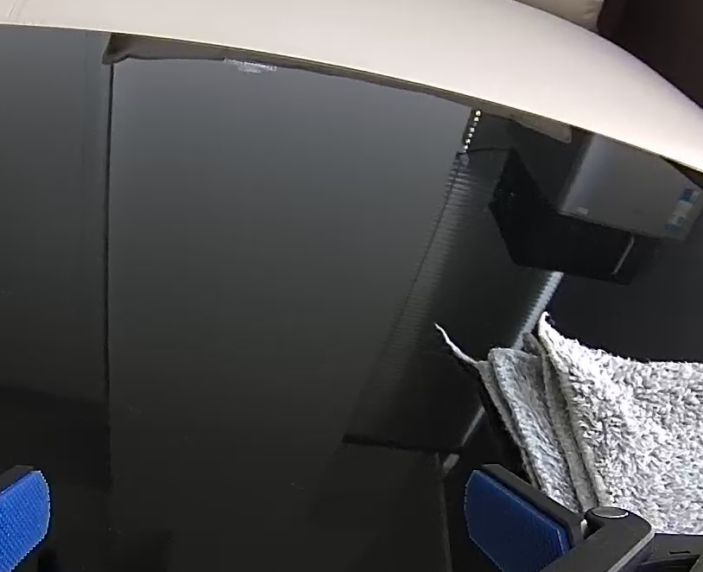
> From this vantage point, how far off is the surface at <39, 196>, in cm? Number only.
27.3
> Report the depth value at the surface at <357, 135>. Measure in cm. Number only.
38.5
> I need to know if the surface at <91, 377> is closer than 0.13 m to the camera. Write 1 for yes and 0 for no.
0
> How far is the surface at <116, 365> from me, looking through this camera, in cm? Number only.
21.2
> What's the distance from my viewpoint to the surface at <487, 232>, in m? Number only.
0.335
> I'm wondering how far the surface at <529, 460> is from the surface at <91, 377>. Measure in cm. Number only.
15.5
